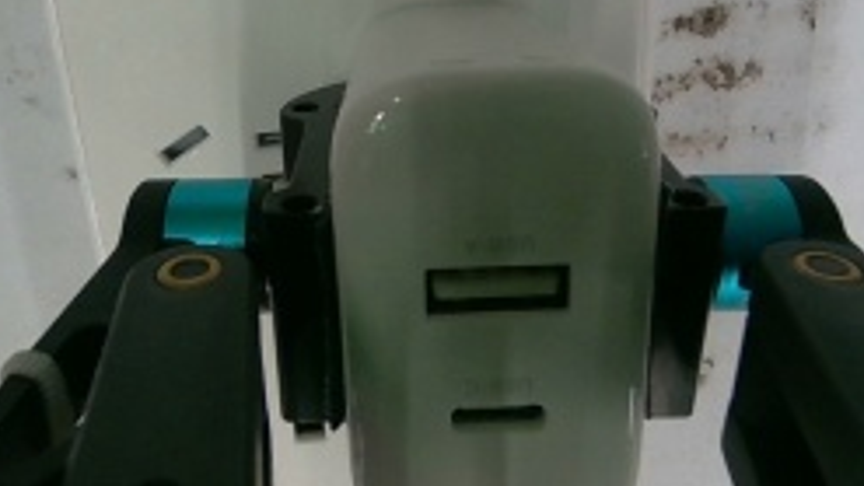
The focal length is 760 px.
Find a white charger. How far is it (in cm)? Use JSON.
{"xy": [494, 141], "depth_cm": 6.9}
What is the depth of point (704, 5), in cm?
14.0
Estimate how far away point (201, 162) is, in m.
0.112
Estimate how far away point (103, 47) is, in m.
0.106
